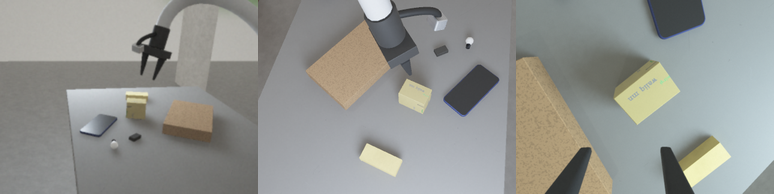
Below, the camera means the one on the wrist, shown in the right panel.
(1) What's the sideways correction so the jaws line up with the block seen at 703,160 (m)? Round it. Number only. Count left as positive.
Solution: -0.12
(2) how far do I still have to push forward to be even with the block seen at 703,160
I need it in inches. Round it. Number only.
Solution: 5
